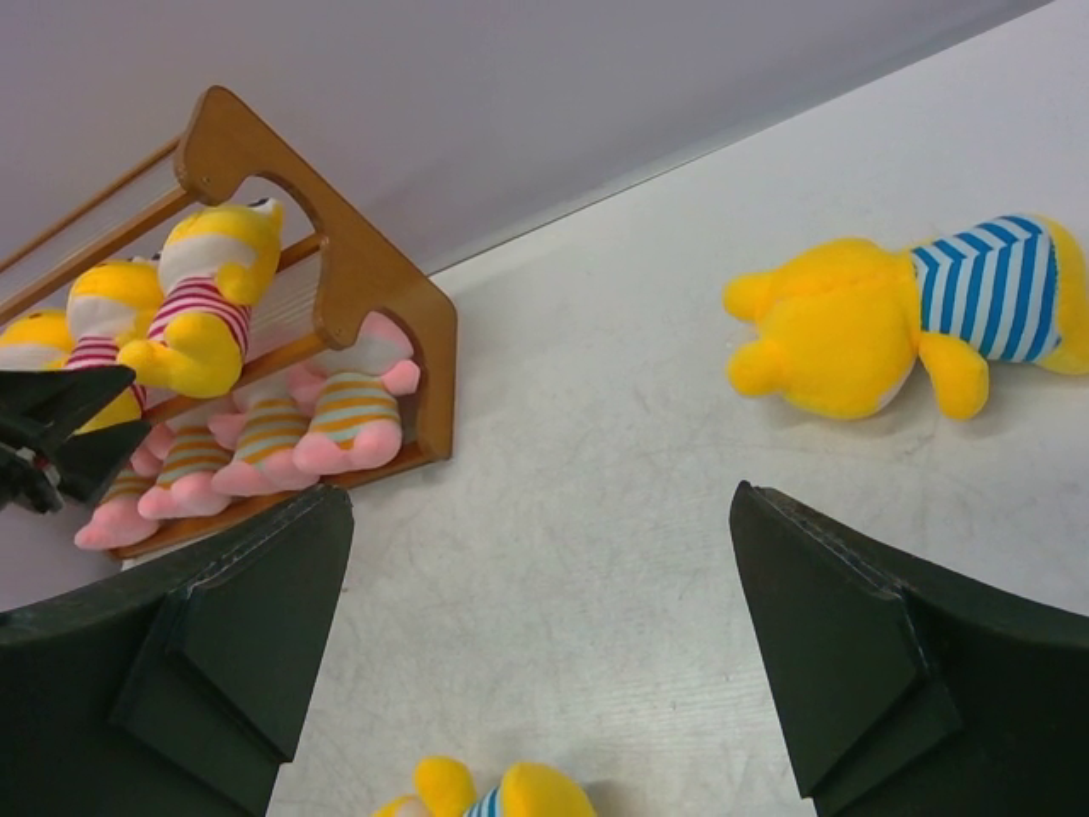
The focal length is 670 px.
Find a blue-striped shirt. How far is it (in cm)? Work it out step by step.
Pixel: (989, 279)
Edge pixels: (979, 225), (998, 360)
Apparent size = √((998 - 979)² + (360 - 225)²) = 136 px
Real size ≈ 7.8 cm
Depth = focal length × real size / apparent size = 670 × 7.8 / 136 = 38.4 cm
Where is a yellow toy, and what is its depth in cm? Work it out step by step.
Pixel: (222, 254)
Edge pixels: (170, 388), (238, 207)
Apparent size = √((238 - 170)² + (388 - 207)²) = 193 px
Real size ≈ 16.6 cm
Depth = focal length × real size / apparent size = 670 × 16.6 / 193 = 57.6 cm
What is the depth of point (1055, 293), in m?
0.352
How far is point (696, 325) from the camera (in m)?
0.548
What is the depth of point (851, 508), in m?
0.422
